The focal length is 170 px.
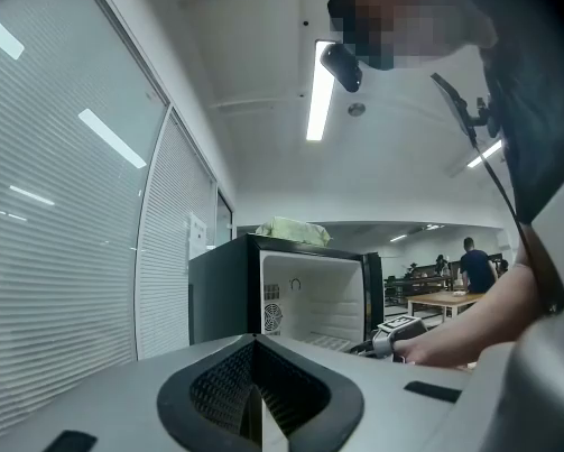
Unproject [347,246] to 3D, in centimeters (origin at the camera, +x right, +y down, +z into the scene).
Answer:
(148.1, 43.0, 381.7)

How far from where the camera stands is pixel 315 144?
317.3cm

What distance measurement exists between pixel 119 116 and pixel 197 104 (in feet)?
4.08

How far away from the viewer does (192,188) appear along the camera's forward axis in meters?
1.37

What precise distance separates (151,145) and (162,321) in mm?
1070

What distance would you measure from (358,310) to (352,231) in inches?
146.77

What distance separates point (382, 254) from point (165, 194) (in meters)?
4.33

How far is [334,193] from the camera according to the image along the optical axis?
3.22 m

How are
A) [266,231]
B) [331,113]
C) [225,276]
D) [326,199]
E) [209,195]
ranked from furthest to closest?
[326,199]
[331,113]
[209,195]
[266,231]
[225,276]

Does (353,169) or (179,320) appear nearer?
(179,320)

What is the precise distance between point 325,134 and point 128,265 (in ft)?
11.14

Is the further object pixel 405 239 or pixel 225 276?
pixel 405 239

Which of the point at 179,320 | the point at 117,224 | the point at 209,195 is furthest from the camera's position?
the point at 209,195

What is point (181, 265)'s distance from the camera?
1.05m

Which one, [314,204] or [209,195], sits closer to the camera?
[209,195]

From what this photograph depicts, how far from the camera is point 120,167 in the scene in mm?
576

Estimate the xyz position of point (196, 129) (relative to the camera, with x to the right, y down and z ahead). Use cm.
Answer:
(-81.1, -100.6, 149.9)

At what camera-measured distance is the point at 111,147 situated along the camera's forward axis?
514 millimetres

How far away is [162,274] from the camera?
81.9 cm

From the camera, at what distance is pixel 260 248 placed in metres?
0.24

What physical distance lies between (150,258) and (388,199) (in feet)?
12.54

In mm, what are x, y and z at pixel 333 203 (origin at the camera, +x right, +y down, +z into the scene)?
(949, -420, 3167)

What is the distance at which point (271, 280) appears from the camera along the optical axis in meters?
0.51
